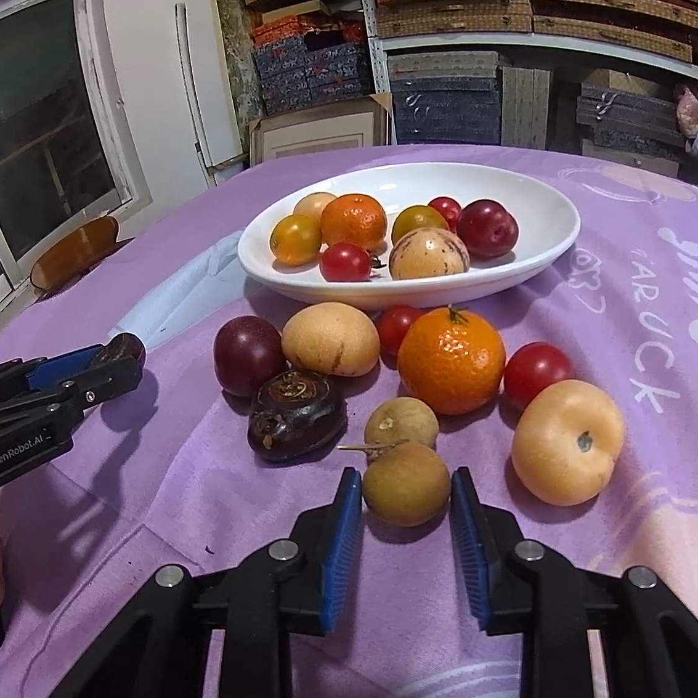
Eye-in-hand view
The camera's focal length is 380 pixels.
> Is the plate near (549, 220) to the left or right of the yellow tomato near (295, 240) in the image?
Right.
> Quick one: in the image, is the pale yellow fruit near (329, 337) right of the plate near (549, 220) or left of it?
Left.
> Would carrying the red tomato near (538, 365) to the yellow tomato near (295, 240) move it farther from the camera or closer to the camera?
Farther.
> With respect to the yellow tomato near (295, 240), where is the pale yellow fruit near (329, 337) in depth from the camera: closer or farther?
Closer.
